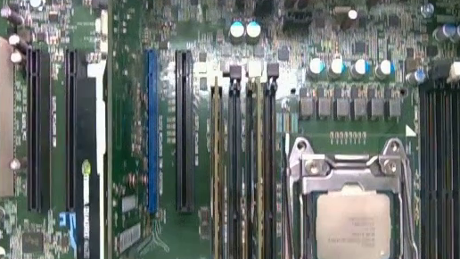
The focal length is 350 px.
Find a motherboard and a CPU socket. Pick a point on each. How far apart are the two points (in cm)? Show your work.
Motherboard: at (181, 144), depth ≈ 20.1 cm
CPU socket: at (349, 245), depth ≈ 20.1 cm
Offset across the image ≈ 11.2 cm
Depth offset = 20.1 - 20.1 = 0.0 cm
Total distance = √(offset across the image² + depth offset²) = √(11.2² + 0.0²) = 11.2 cm
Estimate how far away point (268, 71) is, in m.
0.188
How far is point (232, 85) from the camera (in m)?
0.192
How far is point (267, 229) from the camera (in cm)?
20.4
